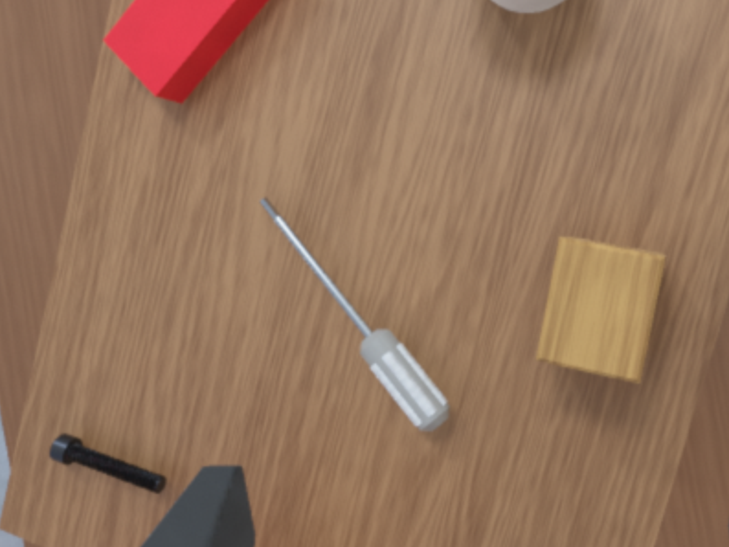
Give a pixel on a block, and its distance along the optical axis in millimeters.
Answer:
[601, 307], 253 millimeters

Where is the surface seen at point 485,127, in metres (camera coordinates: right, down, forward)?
(0.047, -0.056, 0.306)

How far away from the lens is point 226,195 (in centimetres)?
34.4

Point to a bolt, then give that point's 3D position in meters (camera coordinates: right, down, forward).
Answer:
[103, 463], at (-0.111, 0.082, 0.360)

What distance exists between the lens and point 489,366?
0.310m

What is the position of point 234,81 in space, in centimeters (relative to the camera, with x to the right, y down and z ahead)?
(-5.4, -8.0, 34.1)

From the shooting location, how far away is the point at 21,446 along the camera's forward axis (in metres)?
0.386

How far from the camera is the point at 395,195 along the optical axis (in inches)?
12.58

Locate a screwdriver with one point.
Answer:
(381, 349)

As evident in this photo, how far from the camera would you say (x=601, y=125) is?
0.955 ft

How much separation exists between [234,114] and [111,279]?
0.092 metres

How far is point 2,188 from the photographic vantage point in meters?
0.382

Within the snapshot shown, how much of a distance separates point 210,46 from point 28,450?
20.2cm

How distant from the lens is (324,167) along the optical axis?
0.329m

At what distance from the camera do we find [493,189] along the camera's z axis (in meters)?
0.306
